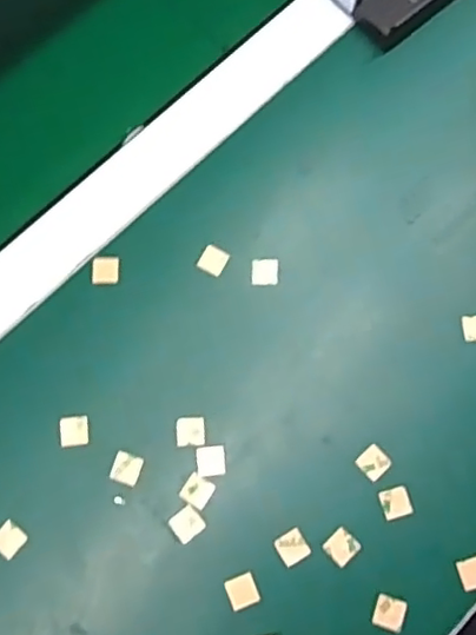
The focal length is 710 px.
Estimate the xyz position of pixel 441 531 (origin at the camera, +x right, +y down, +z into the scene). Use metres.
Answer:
(0.113, 0.121, 0.403)

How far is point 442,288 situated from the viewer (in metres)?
0.44

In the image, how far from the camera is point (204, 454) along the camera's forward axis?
408 mm

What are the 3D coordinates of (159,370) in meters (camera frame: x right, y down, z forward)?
(-0.047, 0.032, 0.419)

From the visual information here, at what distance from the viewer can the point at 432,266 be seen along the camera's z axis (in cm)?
44.5

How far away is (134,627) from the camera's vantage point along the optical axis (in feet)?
1.25

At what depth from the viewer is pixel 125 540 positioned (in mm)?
392

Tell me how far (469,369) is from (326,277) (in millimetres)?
100

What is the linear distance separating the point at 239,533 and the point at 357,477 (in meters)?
0.07

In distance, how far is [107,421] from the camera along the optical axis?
0.41 m

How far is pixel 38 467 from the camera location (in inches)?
15.79

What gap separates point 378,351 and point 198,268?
12.0cm

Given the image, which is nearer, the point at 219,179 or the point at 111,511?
the point at 111,511

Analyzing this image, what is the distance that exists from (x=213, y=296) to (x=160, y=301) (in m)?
0.03

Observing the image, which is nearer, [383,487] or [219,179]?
[383,487]

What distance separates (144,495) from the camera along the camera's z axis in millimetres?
399

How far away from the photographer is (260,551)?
1.296ft

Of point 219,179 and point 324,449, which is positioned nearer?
point 324,449

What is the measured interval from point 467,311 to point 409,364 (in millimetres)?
50

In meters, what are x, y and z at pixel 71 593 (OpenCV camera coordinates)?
(-0.092, 0.152, 0.384)

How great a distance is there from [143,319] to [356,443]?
14.5cm
